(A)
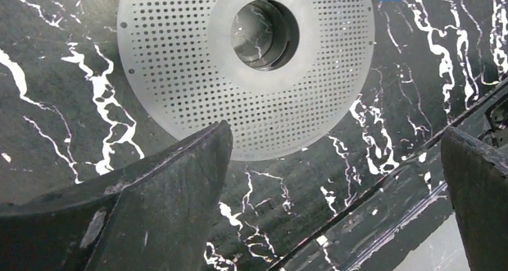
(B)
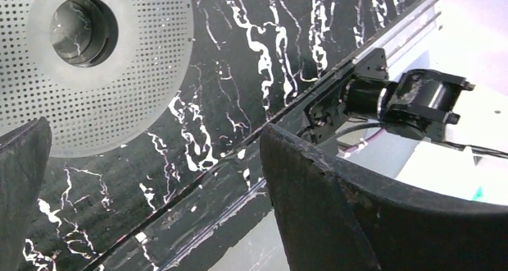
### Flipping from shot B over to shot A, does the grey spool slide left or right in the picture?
right

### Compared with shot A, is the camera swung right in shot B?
yes

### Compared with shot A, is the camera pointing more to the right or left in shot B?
right

